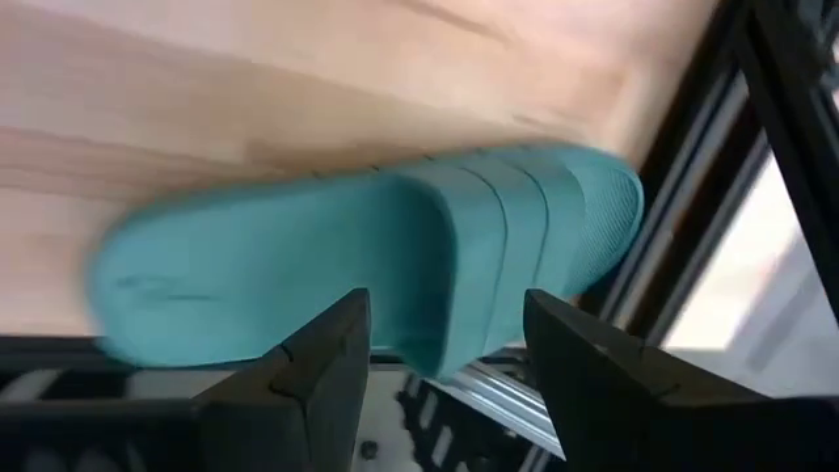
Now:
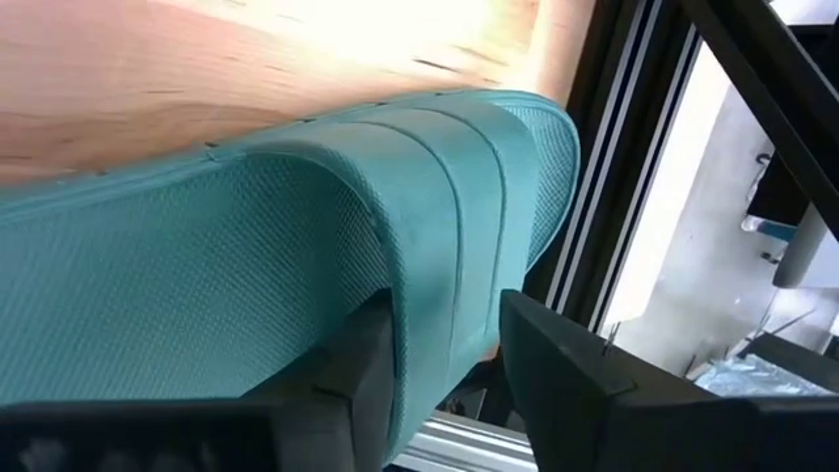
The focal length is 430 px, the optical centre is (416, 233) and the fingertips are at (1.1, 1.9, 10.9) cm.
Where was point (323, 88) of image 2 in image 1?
[450, 134]
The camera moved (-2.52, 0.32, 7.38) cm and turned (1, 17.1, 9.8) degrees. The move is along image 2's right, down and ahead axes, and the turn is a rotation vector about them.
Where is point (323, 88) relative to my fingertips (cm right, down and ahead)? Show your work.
Same point in image 1: (450, 134)
Lens distortion: small
Without the rotation = (450, 134) rotated by (-1, -17.1, -9.8) degrees = (303, 146)
Shift in y = 146 - 88 = 58 px
Pixels from centre = 146 - 233 = -87 px
Depth = (focal length * move down - pixels from centre * move ahead) / shift = (430 * 0.32 - (-87) * 7.38) / 58 = (137.6 - (-642.06)) / 58 = 779.66 / 58 = 13.4 cm
Right of the camera = (x - centre x) * depth / focal length = (323 - 416) * 13.4 / 430 = -2.9 cm
Down from the camera = (y - centre y) * depth / focal length = (88 - 233) * 13.4 / 430 = -4.5 cm
Offset = (right, down, depth) - fingertips = (-2.9, -4.5, 13.4) - (1.1, 1.9, 10.9) = (-4.0, -6.4, 2.5) cm
Would closing now pinch that exact spot? no
